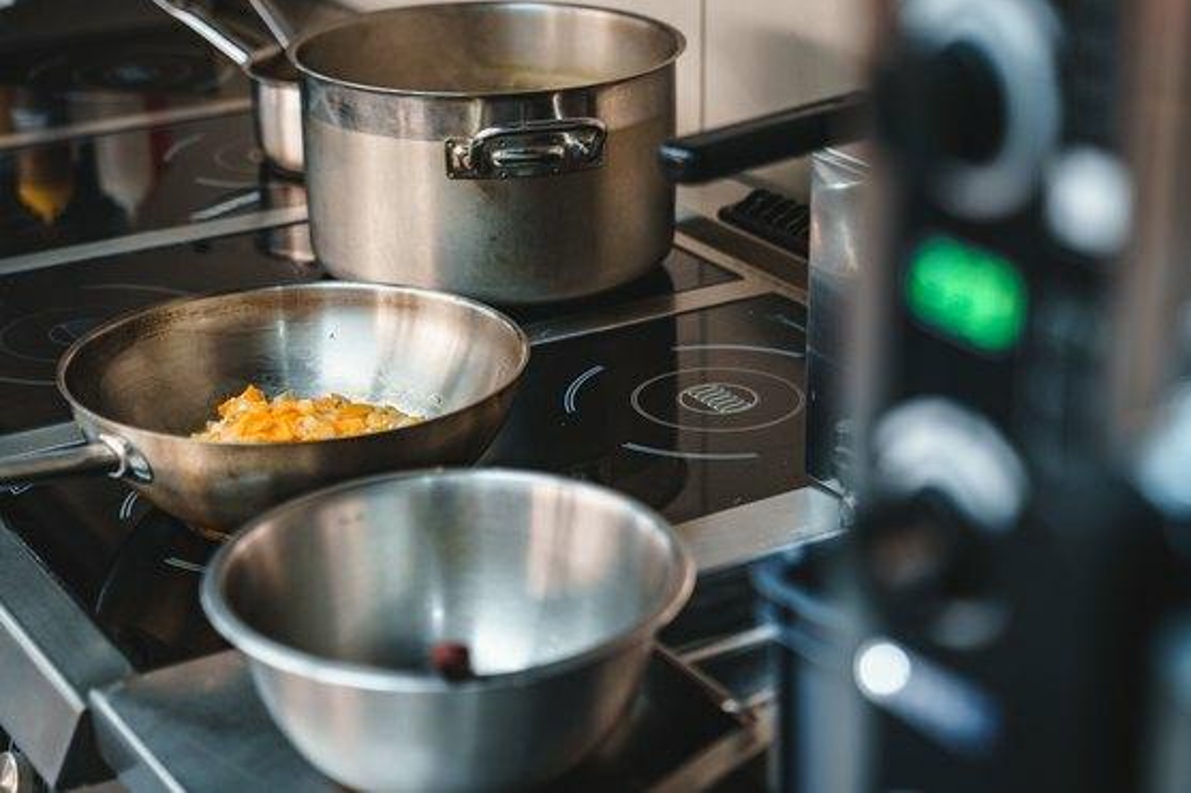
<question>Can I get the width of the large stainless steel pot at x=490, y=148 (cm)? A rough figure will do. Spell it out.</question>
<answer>Twenty-two centimetres.</answer>
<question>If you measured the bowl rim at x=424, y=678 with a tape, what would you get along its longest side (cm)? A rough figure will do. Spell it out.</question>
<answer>Twenty-three centimetres.</answer>
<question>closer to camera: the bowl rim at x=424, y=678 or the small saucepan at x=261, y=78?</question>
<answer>The bowl rim.</answer>
